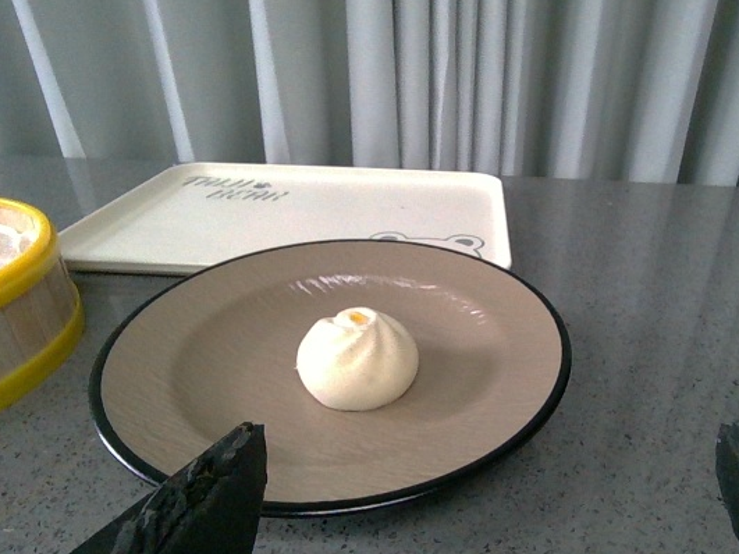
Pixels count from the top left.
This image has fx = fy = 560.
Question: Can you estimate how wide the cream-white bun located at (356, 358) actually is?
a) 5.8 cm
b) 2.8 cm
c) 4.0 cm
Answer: a

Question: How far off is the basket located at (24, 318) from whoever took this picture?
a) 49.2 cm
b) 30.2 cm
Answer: b

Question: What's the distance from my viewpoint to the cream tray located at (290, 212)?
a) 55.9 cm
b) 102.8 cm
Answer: a

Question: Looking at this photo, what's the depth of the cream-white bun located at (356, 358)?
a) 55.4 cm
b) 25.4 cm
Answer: b

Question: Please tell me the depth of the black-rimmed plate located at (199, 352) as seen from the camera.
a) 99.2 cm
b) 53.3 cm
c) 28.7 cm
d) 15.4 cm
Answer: c

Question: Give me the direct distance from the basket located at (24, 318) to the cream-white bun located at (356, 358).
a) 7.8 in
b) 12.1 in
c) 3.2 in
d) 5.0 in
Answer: a

